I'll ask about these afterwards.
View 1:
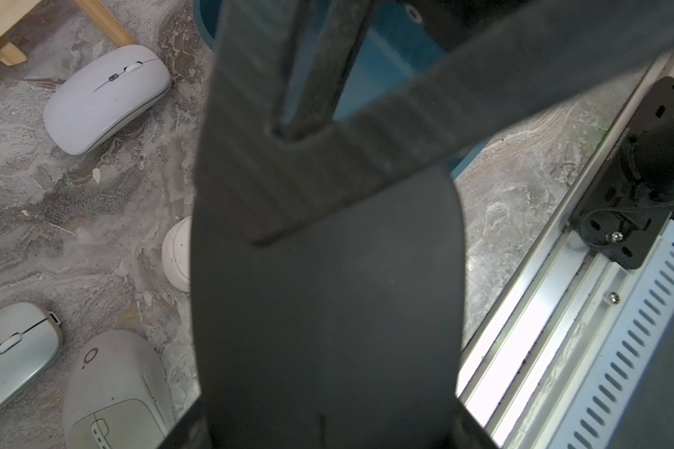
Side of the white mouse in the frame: left.
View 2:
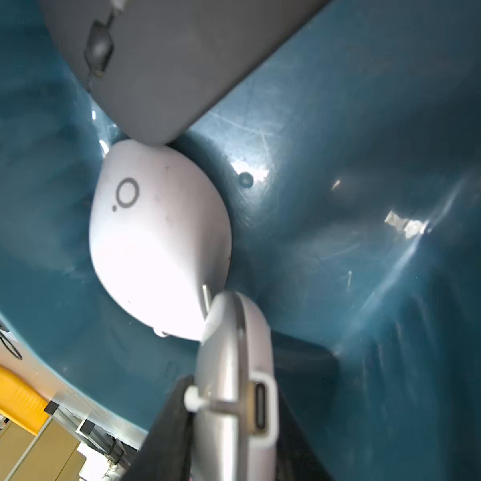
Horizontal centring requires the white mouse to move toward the right.
